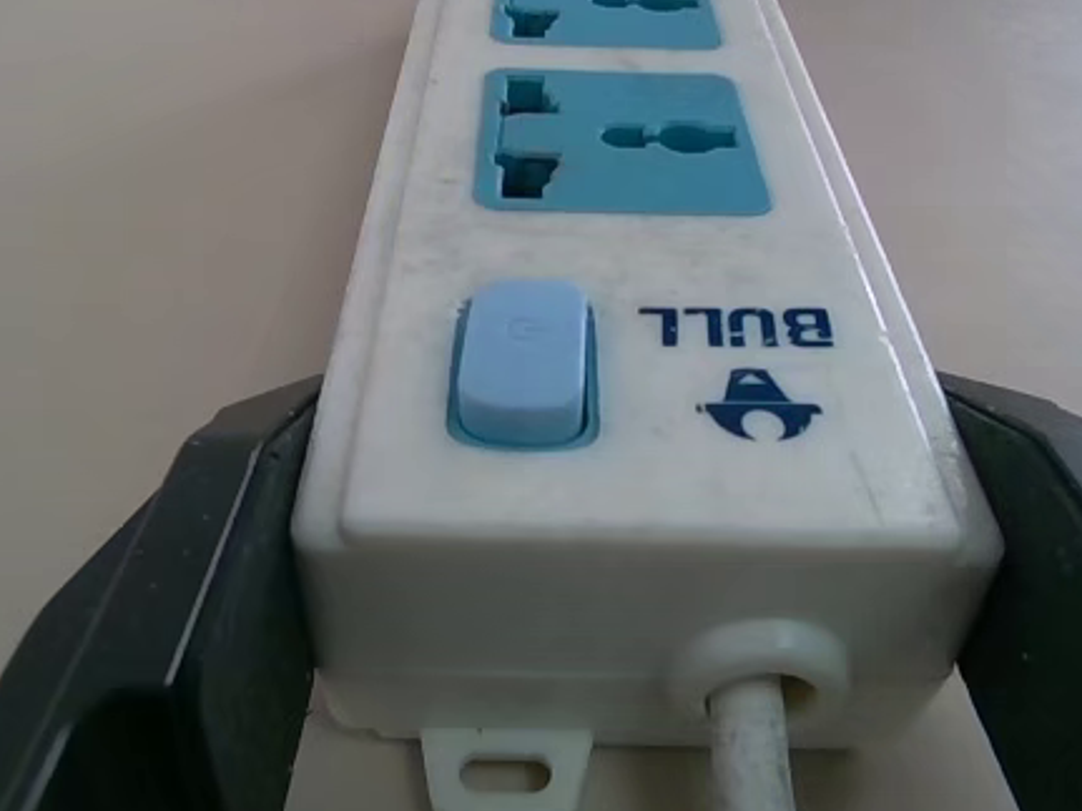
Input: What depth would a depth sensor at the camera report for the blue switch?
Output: About 8.7 centimeters
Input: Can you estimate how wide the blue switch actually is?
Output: About 1.1 centimeters
